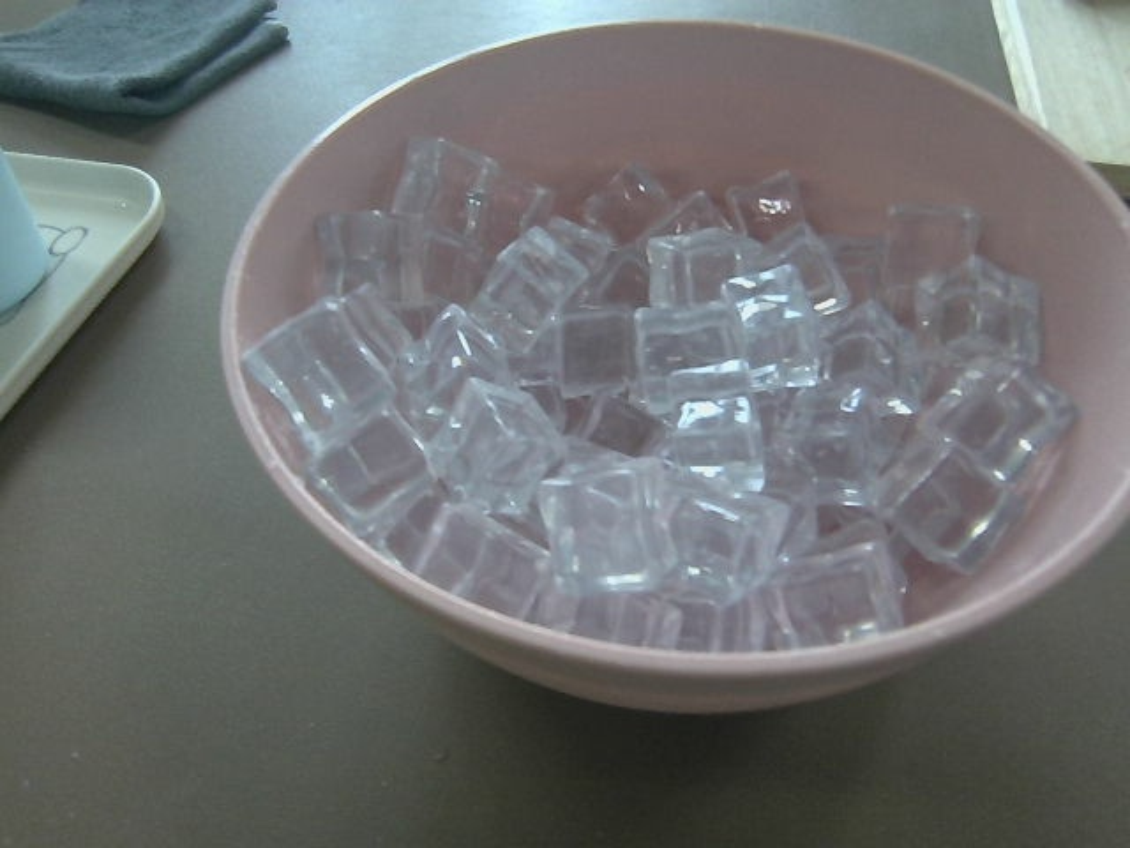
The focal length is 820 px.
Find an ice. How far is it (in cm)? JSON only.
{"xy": [497, 446], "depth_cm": 18.5}
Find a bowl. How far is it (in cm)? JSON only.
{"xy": [719, 105], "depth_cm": 26.2}
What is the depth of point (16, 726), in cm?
21.7
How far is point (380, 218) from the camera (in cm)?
21.7
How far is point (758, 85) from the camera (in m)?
0.26
